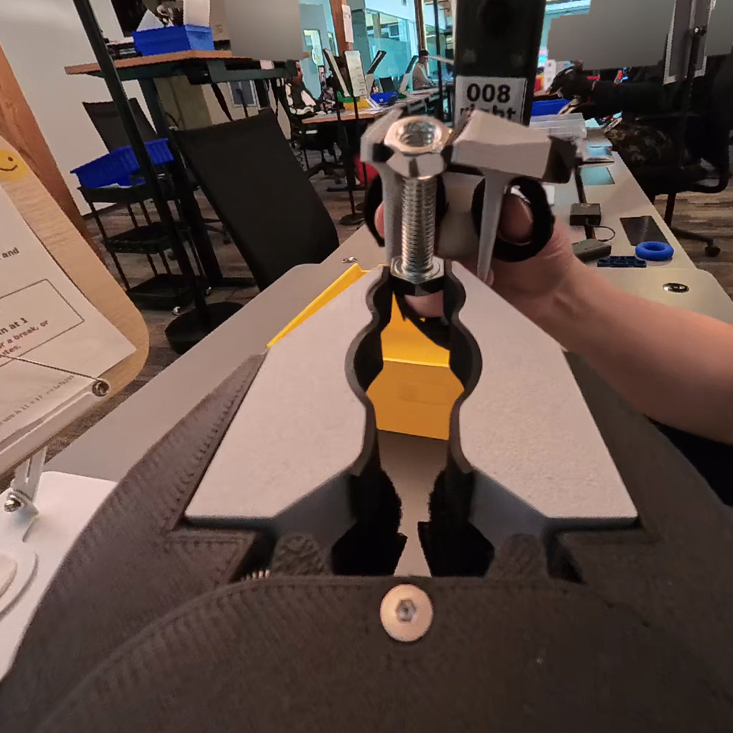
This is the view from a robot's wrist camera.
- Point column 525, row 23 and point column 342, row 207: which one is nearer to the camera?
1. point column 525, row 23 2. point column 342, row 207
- 1
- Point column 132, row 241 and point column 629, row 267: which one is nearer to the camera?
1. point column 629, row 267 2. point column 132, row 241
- 1
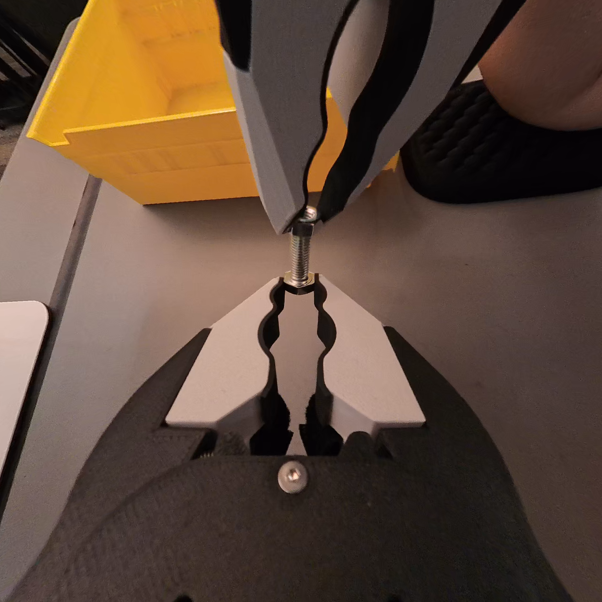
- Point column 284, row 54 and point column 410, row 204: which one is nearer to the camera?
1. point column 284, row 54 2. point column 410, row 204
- 1
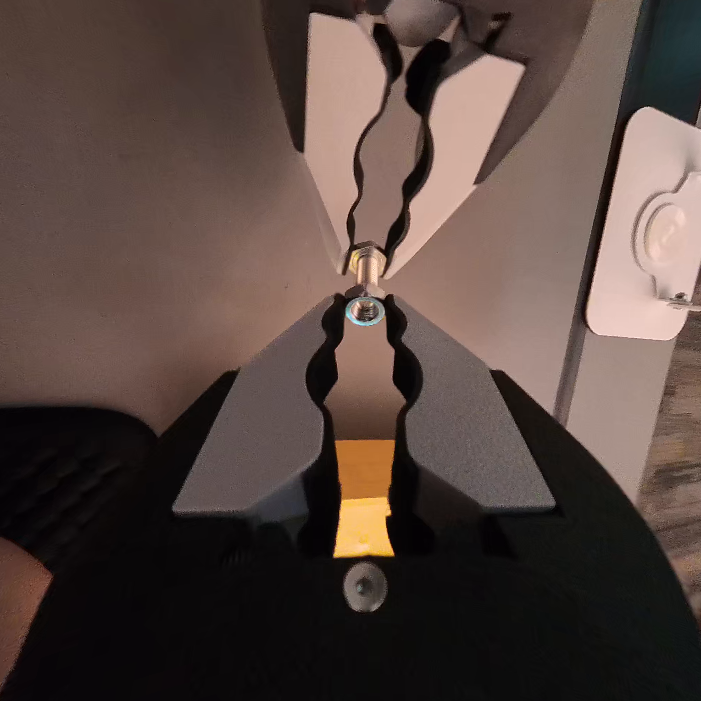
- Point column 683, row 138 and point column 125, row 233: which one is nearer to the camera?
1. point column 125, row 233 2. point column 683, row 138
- 1
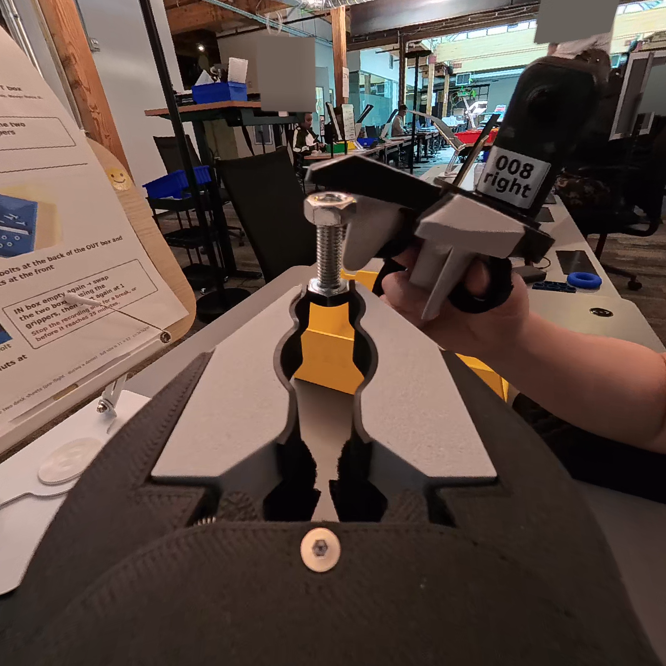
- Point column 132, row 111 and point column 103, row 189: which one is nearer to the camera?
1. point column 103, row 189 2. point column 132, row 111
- 1
